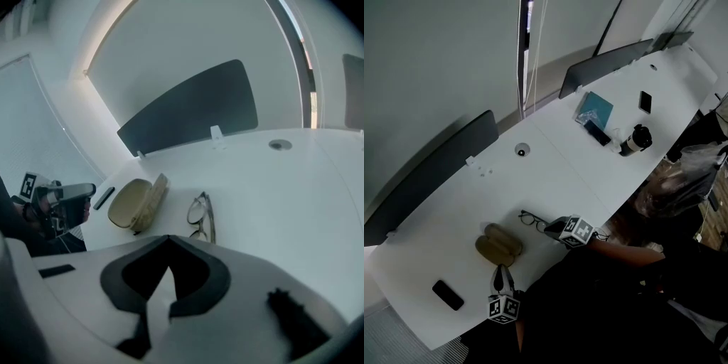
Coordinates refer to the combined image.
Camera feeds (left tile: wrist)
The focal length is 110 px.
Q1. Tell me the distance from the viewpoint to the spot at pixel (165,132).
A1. 49.5 cm

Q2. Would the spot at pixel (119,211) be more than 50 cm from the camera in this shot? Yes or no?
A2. no

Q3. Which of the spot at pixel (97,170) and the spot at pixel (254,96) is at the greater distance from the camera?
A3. the spot at pixel (97,170)

